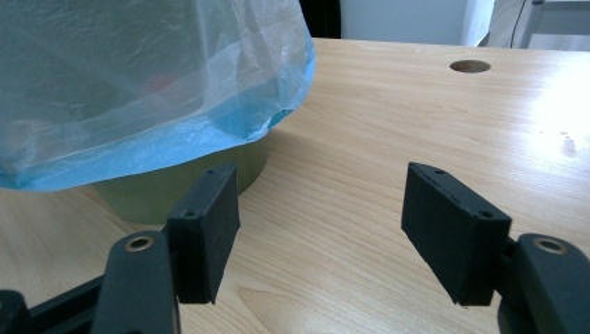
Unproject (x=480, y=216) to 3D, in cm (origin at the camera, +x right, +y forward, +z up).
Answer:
(4.2, 6.8, -1.1)

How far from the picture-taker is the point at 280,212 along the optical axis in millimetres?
240

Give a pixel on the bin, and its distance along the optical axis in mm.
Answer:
[181,181], 223 mm

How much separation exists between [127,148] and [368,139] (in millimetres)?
216

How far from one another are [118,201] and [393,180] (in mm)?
219

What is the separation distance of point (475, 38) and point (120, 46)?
2206 mm

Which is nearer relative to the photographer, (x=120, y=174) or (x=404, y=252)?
(x=120, y=174)

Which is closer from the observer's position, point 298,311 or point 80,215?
point 298,311

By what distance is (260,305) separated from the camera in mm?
180

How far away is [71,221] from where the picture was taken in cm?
26.8

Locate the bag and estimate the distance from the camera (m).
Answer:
[139, 89], 0.162 m

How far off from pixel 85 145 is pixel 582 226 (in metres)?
0.306

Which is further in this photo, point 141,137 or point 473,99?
point 473,99

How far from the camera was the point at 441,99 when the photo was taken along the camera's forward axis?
1.142 feet

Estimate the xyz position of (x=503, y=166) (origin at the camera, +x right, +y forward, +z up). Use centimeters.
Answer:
(17.0, 24.5, 0.0)

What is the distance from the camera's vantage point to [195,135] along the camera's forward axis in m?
0.162

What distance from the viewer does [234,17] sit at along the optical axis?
0.475ft

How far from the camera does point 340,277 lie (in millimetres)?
188

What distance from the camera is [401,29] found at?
1719 mm
